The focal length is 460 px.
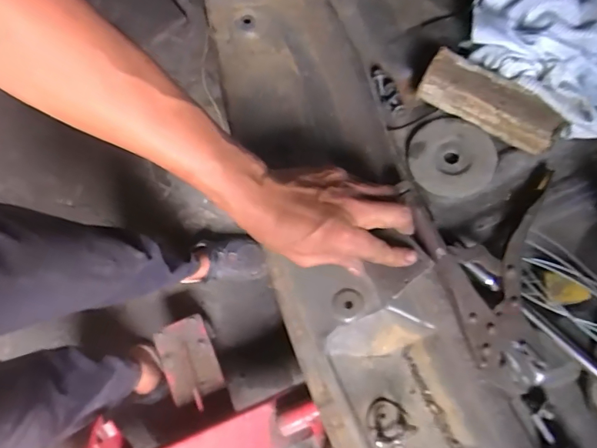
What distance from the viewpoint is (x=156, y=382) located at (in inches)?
42.38

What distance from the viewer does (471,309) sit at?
429mm

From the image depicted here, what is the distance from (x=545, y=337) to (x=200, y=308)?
36.25 inches

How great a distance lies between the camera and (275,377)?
1145 mm

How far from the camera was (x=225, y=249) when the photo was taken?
3.811 feet

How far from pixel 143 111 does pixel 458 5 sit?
400 millimetres

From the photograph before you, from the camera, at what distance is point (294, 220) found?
0.383 m

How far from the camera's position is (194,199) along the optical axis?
49.67 inches

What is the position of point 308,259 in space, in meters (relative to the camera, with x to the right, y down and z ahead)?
(0.008, 0.031, 0.401)

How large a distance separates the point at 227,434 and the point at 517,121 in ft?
2.642

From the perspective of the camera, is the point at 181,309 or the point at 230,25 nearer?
the point at 230,25

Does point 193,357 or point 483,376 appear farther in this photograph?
point 193,357

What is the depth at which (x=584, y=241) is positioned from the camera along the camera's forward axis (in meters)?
0.486

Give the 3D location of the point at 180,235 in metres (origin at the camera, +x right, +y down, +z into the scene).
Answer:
(-0.318, 0.032, 1.239)

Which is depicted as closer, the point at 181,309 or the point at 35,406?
the point at 35,406

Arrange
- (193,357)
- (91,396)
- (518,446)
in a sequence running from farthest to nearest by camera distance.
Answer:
(193,357) → (91,396) → (518,446)

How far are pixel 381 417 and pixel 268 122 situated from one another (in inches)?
12.68

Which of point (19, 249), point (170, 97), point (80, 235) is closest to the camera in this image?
point (170, 97)

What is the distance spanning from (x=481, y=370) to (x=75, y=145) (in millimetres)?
1249

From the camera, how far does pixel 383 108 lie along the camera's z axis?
1.687 feet

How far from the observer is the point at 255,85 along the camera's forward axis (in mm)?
509

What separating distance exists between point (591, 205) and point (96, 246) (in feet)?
2.062

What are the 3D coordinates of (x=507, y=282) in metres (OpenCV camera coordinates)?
(0.198, 0.056, 0.437)
